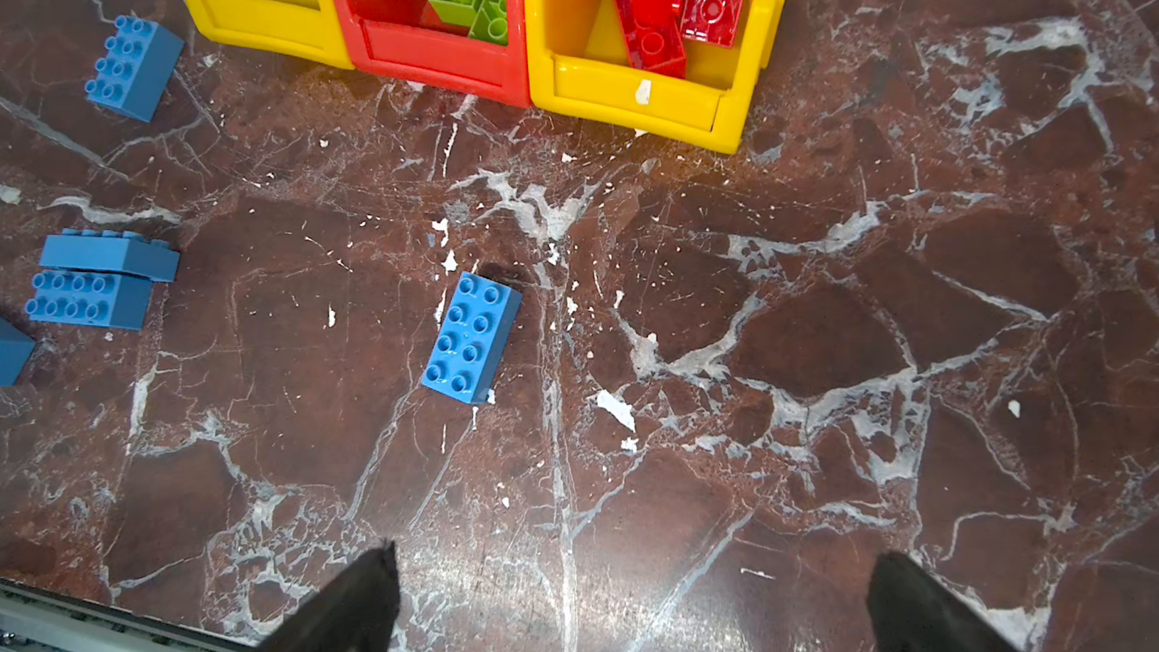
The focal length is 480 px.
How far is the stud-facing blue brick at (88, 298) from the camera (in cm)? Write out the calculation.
Actual span ≈ 3.2 cm
Edges: (86, 325), (90, 273)
Apparent span = √((90 − 86)² + (325 − 273)²) = 52 px
Depth = focal length × actual span ÷ apparent span = 480 × 3.2 ÷ 52 = 29.5 cm
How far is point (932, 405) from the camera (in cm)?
24.6
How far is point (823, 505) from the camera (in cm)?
24.5
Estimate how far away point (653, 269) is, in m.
0.279
